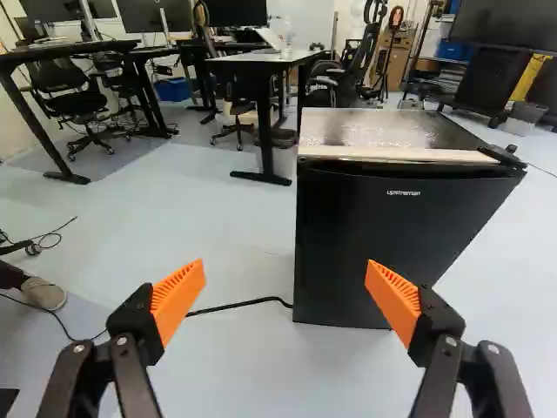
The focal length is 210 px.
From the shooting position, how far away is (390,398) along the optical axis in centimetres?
68.7

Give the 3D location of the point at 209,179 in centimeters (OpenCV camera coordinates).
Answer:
(-68.7, -33.7, 184.0)

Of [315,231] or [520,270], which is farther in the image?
[520,270]

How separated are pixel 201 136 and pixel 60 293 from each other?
7.413 ft

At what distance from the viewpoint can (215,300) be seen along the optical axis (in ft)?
3.14

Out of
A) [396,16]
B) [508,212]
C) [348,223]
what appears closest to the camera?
[348,223]

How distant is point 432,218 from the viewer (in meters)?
0.49

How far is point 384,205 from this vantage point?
1.579 ft

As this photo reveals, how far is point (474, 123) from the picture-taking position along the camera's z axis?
3054mm

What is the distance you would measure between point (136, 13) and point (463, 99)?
409.8 centimetres

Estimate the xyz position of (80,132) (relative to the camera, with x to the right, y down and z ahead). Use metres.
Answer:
(-2.761, -1.142, 2.713)

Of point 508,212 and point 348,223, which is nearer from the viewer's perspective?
point 348,223

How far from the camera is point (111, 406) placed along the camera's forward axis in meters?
0.65

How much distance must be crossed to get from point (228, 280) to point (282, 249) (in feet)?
1.12

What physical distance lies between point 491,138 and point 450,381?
3.76 metres

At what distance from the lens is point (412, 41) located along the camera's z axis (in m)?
3.62

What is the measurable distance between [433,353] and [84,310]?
1296 mm

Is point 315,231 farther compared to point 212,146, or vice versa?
point 212,146

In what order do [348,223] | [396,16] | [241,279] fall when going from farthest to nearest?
[396,16] > [241,279] > [348,223]

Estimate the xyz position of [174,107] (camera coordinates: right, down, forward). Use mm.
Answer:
(-2091, -2056, 3840)

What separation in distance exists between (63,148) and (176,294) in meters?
3.49

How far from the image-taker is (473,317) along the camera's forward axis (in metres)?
0.93

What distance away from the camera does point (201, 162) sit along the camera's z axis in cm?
209.6
